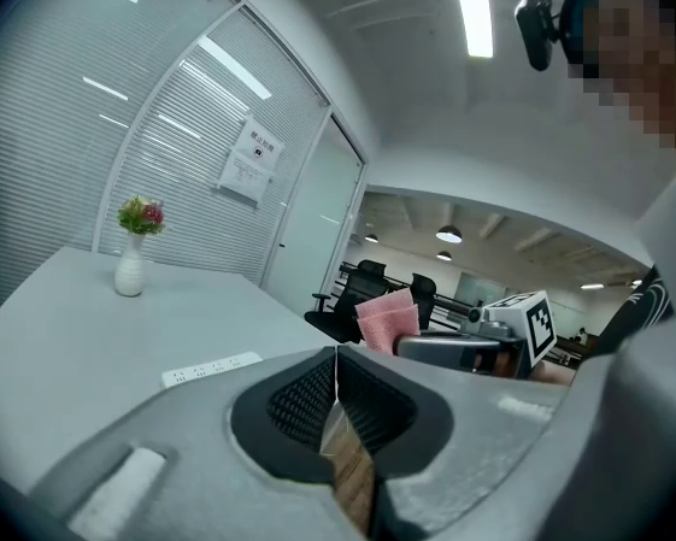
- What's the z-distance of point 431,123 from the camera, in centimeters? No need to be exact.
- 200cm
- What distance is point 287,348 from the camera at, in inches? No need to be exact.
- 22in
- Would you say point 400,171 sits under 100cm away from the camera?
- no
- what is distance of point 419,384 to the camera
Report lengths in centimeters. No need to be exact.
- 6cm
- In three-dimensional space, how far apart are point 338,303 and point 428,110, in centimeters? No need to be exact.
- 316cm
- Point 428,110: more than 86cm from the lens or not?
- yes
